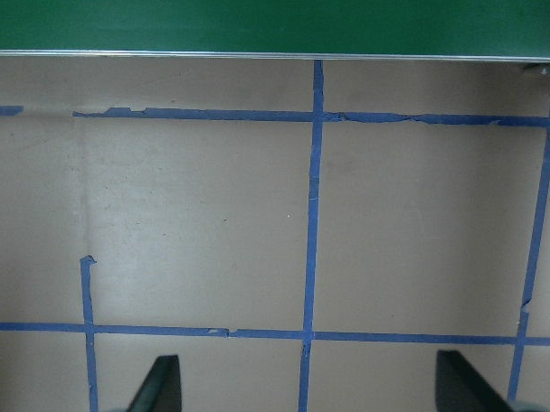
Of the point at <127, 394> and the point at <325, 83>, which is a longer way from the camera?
point at <127, 394>

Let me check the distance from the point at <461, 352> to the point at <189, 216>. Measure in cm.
34.4

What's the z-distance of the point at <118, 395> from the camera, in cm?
49.2

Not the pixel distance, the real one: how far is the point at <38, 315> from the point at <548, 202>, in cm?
57.7

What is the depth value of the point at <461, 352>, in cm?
47.5

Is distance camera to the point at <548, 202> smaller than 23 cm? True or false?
False.

